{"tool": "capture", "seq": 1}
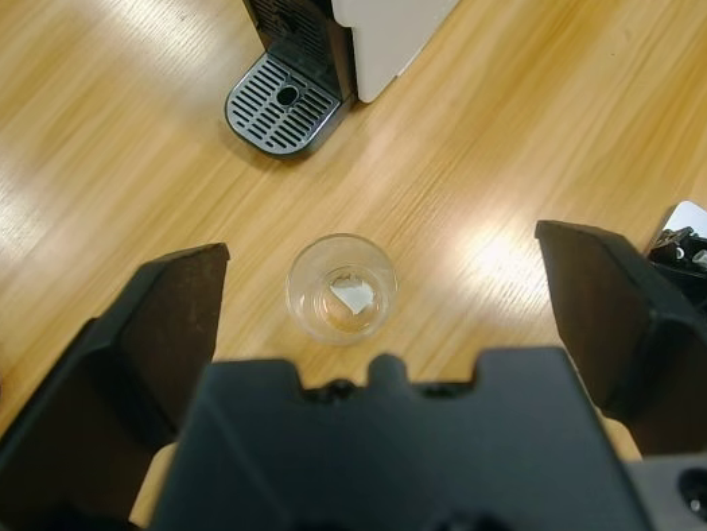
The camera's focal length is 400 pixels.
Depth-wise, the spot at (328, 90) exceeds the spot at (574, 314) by 24 cm.
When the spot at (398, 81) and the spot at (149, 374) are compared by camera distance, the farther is the spot at (398, 81).
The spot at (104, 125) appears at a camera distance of 38 cm.
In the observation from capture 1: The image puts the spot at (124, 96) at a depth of 38 cm.
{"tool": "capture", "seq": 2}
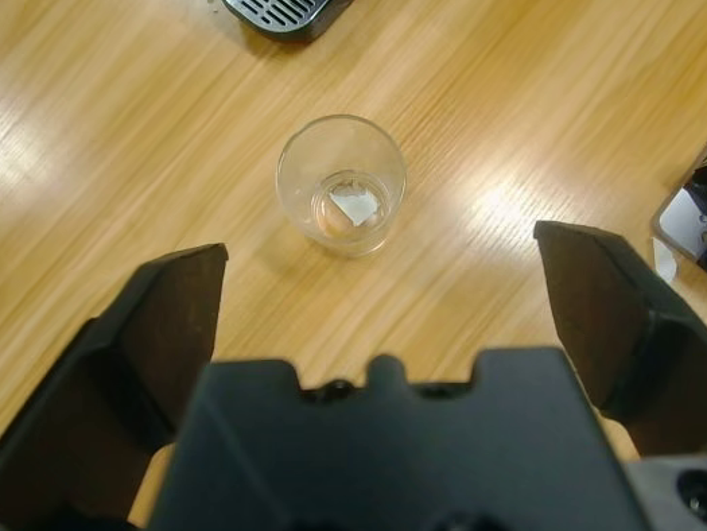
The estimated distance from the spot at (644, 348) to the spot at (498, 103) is 27 cm.
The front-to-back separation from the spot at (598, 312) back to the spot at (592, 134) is 21 cm.
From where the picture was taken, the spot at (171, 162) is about 31 cm away.
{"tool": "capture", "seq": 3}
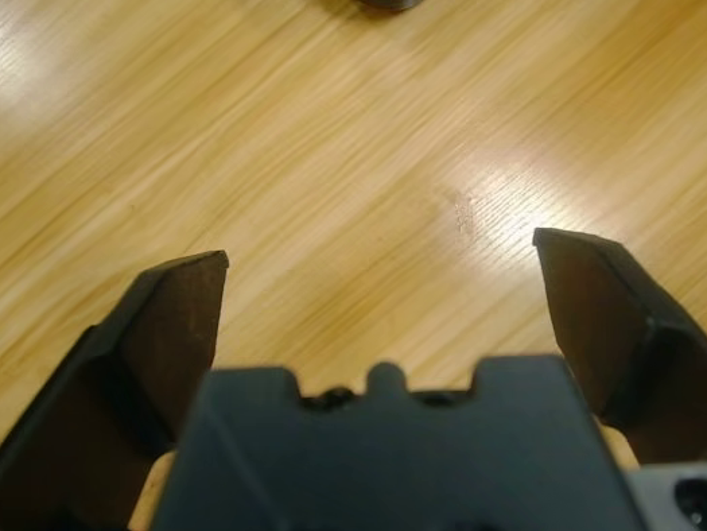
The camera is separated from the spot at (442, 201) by 24 cm.
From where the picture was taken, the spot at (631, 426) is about 8 cm away.
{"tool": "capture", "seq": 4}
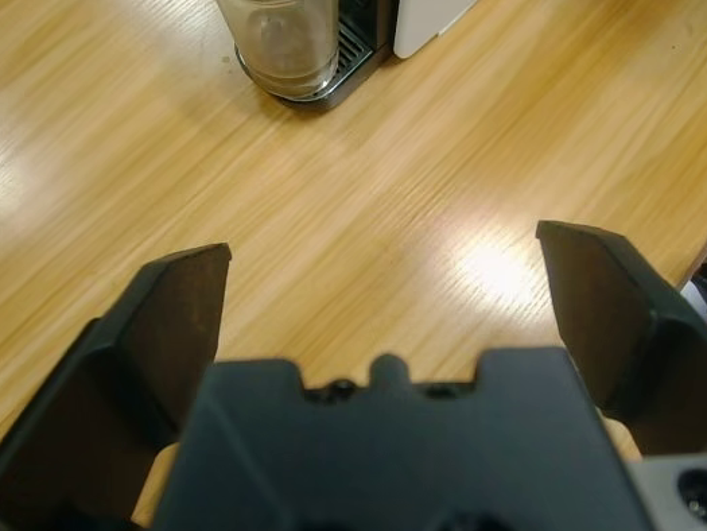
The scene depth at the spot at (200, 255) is 11 cm.
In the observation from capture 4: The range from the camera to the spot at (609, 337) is 8 cm.
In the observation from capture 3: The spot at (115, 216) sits 24 cm from the camera.
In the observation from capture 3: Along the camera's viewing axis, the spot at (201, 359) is 11 cm out.
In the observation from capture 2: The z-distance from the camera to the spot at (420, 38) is 31 cm.
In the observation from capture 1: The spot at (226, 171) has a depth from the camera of 36 cm.
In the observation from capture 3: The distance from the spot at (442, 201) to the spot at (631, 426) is 17 cm.
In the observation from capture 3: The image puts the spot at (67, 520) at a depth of 6 cm.
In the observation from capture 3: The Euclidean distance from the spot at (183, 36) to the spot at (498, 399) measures 27 cm.
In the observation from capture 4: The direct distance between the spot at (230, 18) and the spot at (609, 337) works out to 24 cm.
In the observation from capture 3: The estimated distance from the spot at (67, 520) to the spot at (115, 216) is 21 cm.
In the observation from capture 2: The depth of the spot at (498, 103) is 30 cm.
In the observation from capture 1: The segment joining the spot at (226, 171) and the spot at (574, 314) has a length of 33 cm.
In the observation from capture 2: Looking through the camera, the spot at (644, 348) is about 7 cm away.
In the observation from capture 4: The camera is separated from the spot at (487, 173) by 30 cm.
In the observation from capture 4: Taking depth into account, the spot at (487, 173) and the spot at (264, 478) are 29 cm apart.
